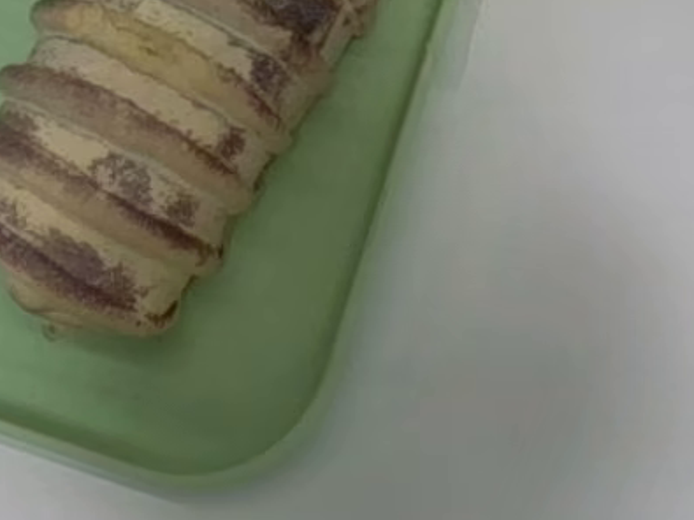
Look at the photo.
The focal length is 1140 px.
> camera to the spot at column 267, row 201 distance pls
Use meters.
~0.275 meters.
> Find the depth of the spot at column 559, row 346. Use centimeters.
~25.8 centimeters.
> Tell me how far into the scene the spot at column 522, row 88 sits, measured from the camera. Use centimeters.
~27.6 centimeters.
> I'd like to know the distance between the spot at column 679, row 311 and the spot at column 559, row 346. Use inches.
~1.1 inches.
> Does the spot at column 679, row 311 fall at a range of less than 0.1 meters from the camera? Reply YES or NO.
NO.
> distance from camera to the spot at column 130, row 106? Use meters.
~0.241 meters.
